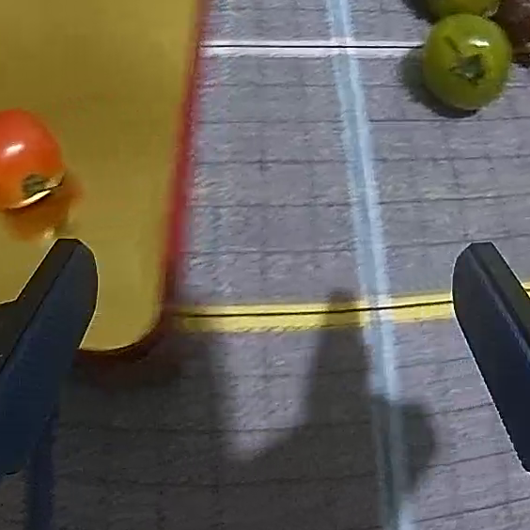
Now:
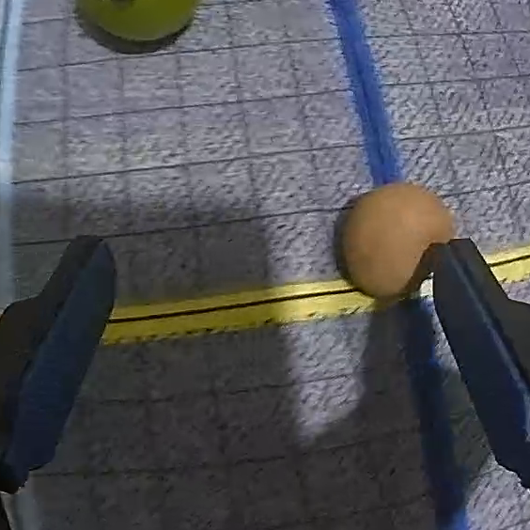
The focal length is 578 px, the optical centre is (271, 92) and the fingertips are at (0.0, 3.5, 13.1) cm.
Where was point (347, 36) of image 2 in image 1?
out of view
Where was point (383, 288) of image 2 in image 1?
out of view
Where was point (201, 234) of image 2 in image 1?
[513, 242]
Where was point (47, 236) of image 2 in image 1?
[410, 242]
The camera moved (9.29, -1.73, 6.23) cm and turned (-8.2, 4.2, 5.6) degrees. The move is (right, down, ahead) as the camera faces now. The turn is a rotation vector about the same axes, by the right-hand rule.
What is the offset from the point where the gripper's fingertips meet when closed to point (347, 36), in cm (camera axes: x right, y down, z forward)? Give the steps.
In image 1: out of view, so can't triangulate
Depth by eye ≈ 17.0 cm
Right of the camera = (x − centre x) × depth ÷ focal length = (347 − 271) × 17.0 ÷ 578 = 2.2 cm
Down from the camera = (y − centre y) × depth ÷ focal length = (36 − 92) × 17.0 ÷ 578 = -1.6 cm
Offset = (right, down, depth) − fingertips = (2.2, -1.6, 17.0) − (0.0, 3.5, 13.1) = (2.2, -5.1, 3.9) cm
Would the fingertips close on that exact spot? no
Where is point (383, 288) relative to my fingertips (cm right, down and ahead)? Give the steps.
In image 1: out of view, so can't triangulate
Depth by eye ≈ 12.4 cm
Right of the camera ≈ 2.6 cm
Down from the camera ≈ 4.4 cm
Offset = (right, down, depth) − fingertips = (2.6, 4.4, 12.4) − (0.0, 3.5, 13.1) = (2.6, 0.9, -0.7) cm
Would the fingertips close on that exact spot? maybe
